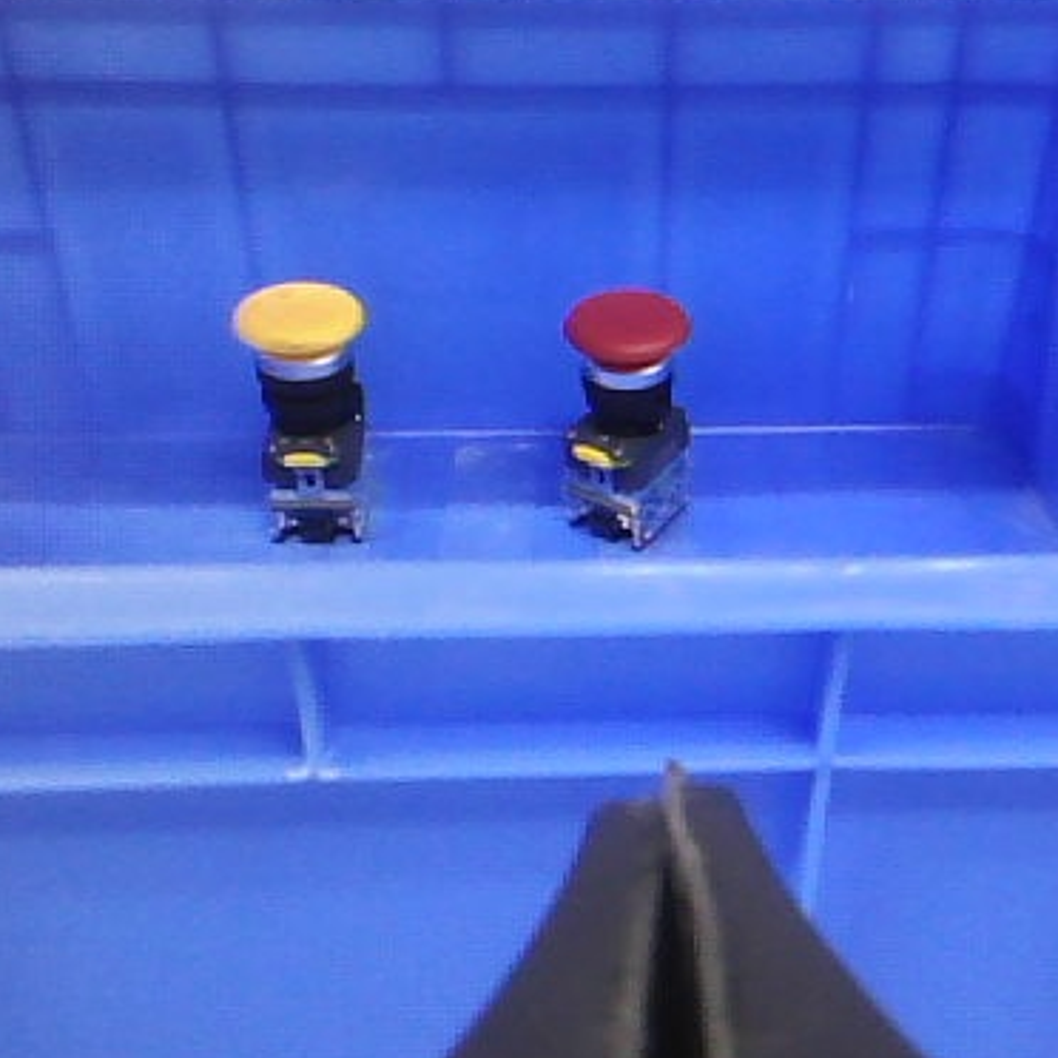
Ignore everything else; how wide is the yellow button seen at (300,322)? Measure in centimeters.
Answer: 3.8 centimeters
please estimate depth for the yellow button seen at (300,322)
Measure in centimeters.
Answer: 42.3 centimeters
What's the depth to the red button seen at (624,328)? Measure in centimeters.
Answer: 42.7 centimeters
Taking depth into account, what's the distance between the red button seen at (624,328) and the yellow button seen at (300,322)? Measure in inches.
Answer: 3.8 inches
